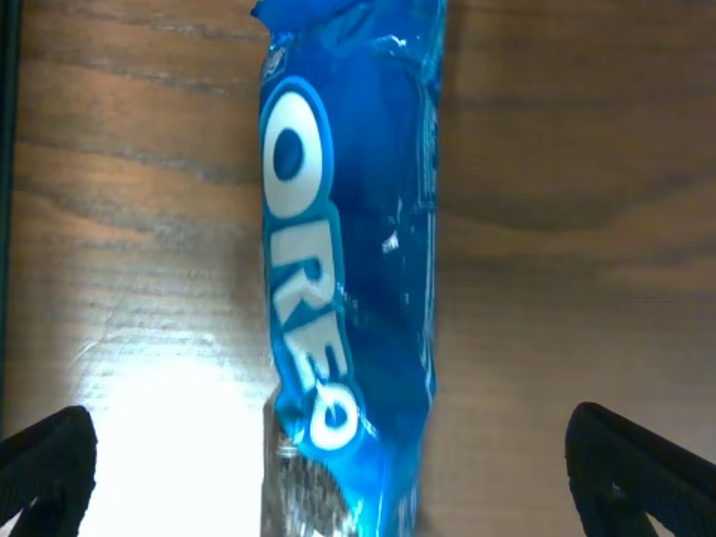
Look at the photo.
<question>How far away from the viewer does pixel (167,415) sit?</question>
<answer>around 14.9 cm</answer>
<question>Are the camera and pixel (658,355) separated by more than 30 cm? Yes or no?</question>
<answer>no</answer>
<question>Distance from pixel (167,415) to pixel (325,202)?</question>
<answer>around 9.2 cm</answer>
<question>What's the depth of pixel (218,163) in this frame?</question>
<answer>around 14.3 cm</answer>
<question>is pixel (688,188) further away than 6.8 cm from cam
Yes or no?</question>
<answer>yes</answer>
<question>What depth does the camera see pixel (325,202) at?</question>
<answer>around 10.5 cm</answer>
<question>Distance of pixel (658,355) relative to pixel (688,188)?</question>
<answer>around 5.3 cm</answer>
<question>distance from camera to pixel (38,449)?</question>
<answer>around 7.4 cm</answer>
